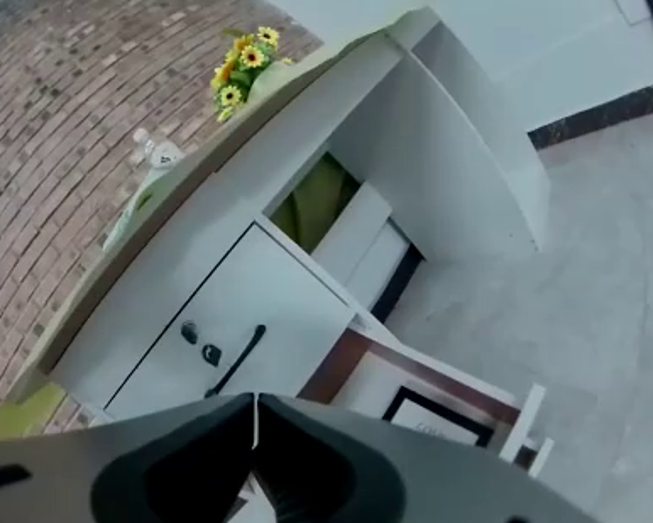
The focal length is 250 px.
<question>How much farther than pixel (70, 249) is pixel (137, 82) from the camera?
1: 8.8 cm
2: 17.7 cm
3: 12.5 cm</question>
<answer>3</answer>
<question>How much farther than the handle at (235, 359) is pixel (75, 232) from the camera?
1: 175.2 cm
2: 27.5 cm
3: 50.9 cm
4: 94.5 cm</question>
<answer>2</answer>
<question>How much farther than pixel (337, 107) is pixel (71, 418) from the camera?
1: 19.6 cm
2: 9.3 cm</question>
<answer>2</answer>
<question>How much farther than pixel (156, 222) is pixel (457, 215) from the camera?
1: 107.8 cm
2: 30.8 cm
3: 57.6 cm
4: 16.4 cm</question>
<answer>3</answer>
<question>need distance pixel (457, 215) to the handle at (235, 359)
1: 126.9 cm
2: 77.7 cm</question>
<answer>2</answer>
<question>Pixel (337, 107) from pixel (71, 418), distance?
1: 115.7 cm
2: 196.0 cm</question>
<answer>1</answer>
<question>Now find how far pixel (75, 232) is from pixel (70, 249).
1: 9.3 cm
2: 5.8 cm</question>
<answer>2</answer>
